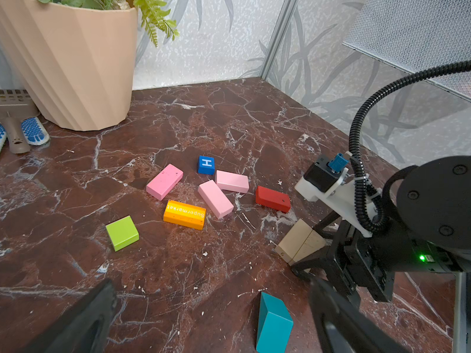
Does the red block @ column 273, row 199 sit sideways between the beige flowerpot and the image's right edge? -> yes
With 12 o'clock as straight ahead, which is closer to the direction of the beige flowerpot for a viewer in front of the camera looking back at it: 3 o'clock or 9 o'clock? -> 3 o'clock
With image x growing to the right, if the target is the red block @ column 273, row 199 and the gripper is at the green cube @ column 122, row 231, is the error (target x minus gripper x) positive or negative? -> positive
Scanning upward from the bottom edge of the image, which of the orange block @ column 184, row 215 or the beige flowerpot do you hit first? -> the orange block
